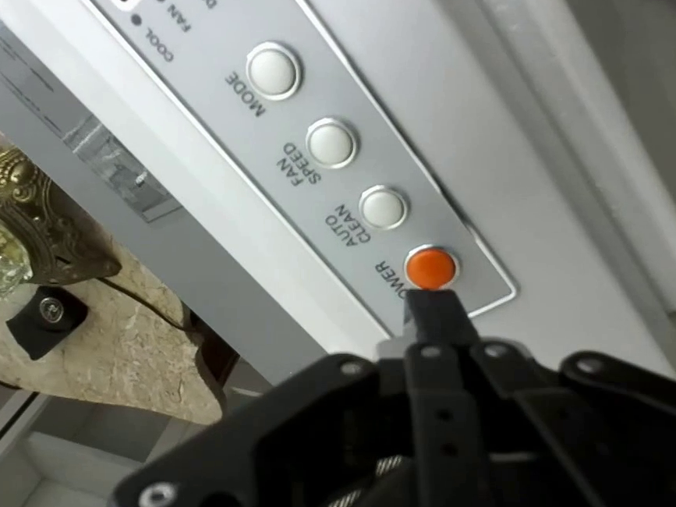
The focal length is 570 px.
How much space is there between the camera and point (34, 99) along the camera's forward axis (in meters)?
0.223

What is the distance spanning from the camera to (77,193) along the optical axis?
0.271m

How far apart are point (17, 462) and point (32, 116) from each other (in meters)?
1.597

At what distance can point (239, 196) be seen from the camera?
179 mm

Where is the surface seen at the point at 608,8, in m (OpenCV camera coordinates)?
(0.079, -0.071, 0.168)

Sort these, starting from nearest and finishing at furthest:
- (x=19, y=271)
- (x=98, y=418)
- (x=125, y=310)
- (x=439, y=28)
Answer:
(x=439, y=28) → (x=19, y=271) → (x=125, y=310) → (x=98, y=418)

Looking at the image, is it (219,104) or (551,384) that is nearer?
(551,384)

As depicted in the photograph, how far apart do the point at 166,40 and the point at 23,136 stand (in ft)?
0.453

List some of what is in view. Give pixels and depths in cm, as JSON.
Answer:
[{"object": "control strip", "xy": [378, 150], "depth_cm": 16.3}, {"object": "brass-footed lamp", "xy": [3, 195], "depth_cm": 56.1}, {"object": "marble-topped side table", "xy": [132, 359], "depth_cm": 79.3}, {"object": "red-orange power button", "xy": [431, 269], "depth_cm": 18.2}, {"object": "Auto Clean button", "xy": [383, 207], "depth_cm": 17.2}]

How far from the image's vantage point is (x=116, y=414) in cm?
156.7

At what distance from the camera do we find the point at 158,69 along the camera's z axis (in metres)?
0.159

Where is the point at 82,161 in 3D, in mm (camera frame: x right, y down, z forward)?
(-109, -39, 242)

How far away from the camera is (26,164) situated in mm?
560

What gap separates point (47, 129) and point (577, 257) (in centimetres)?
21.1

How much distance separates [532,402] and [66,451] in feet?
5.407

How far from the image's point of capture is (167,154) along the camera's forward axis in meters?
0.174

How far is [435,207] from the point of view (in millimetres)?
171

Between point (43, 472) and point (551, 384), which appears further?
point (43, 472)
